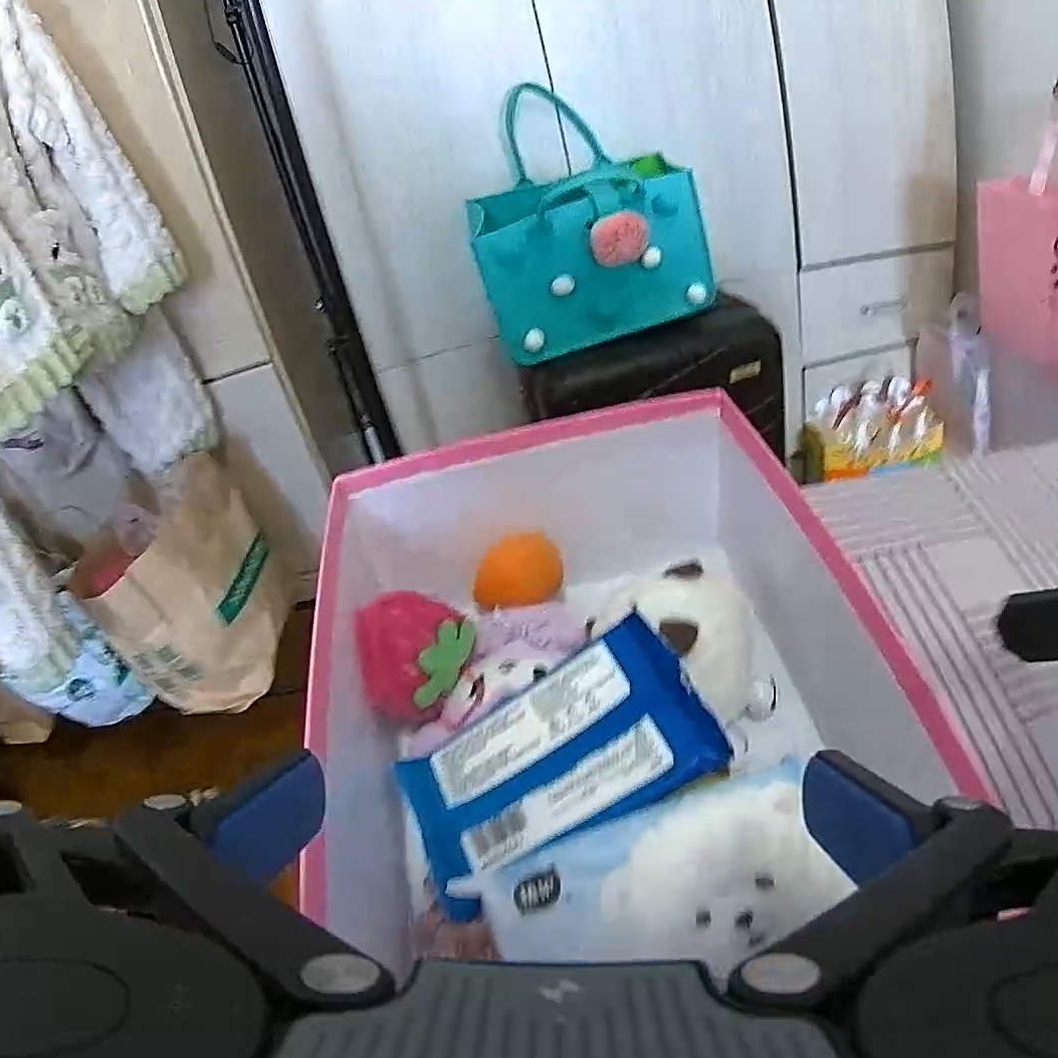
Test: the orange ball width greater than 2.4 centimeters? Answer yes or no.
Yes

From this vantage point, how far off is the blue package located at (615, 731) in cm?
About 29.4 centimeters.

